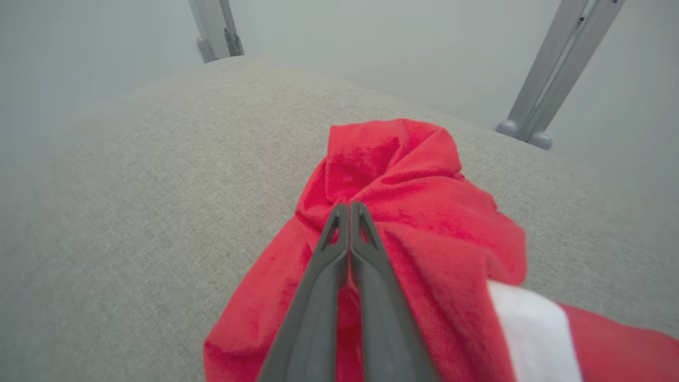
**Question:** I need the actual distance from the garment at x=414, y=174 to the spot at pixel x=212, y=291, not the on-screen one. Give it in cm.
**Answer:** 15.3

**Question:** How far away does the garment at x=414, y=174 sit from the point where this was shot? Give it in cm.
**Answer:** 13.3

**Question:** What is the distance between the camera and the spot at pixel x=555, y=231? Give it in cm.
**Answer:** 20.0

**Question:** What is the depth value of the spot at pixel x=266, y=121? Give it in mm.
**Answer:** 310

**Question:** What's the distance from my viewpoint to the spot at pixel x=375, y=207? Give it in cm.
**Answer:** 12.8

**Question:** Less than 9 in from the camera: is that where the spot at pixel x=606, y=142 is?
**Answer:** no

